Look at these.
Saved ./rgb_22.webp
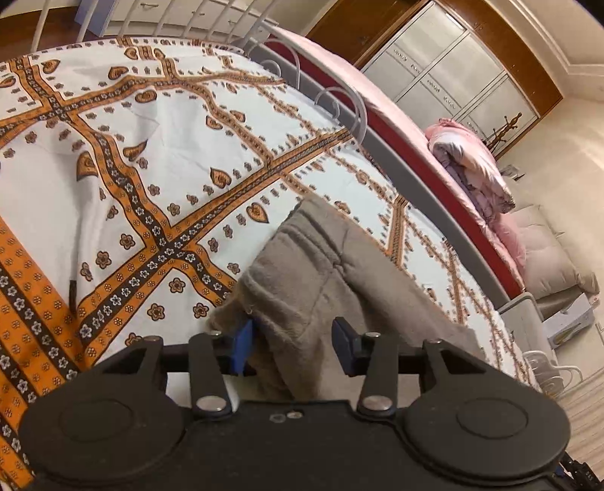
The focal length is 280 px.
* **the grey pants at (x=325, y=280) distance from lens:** 18.9cm
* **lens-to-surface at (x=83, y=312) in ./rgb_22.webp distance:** 11.5cm
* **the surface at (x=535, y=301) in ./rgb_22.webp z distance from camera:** 111.9cm
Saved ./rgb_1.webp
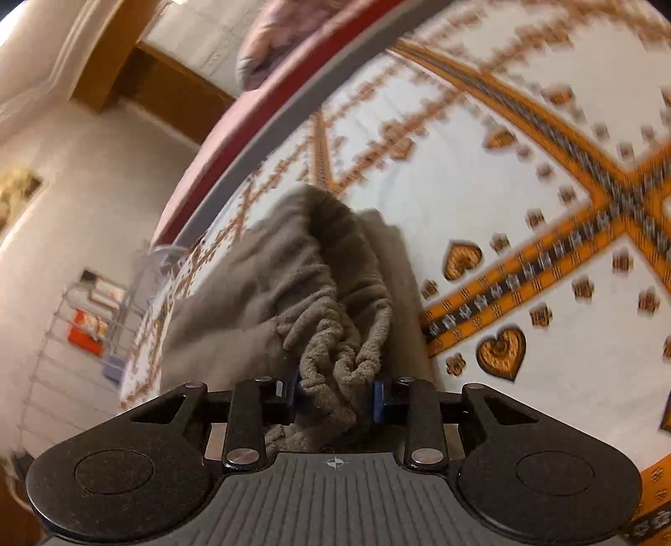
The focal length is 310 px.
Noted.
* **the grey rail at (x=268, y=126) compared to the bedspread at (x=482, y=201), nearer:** the bedspread
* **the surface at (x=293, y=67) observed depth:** 81.8cm
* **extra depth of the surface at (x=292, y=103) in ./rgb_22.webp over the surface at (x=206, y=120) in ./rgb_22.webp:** 22.0cm
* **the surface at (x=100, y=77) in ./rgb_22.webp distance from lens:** 21.2cm
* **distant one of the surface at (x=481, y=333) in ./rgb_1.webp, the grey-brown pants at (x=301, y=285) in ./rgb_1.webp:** the grey-brown pants at (x=301, y=285) in ./rgb_1.webp
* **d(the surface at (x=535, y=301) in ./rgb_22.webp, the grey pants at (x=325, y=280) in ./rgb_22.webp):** 162.5cm
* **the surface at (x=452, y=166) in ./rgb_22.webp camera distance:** 117.4cm
